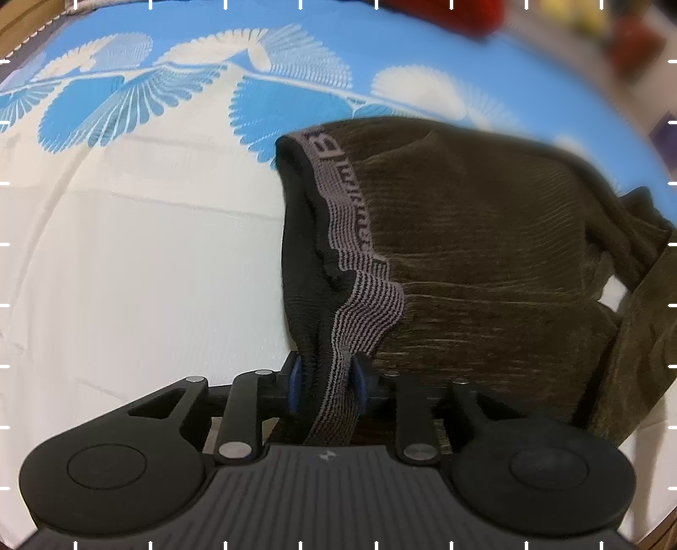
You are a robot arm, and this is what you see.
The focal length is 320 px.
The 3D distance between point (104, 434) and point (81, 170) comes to 29 centimeters.
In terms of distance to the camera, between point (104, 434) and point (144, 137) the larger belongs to point (144, 137).
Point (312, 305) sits 17 centimeters from the camera.
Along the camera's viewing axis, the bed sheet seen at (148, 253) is 20 centimeters out.
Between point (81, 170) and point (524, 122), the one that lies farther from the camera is point (524, 122).
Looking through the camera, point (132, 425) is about 6 centimeters away.
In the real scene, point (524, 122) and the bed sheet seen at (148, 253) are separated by 54 centimeters, point to point.
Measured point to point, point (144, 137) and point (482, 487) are 34 centimeters apart.
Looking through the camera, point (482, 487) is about 5 centimeters away.
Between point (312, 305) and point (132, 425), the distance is 12 centimeters.
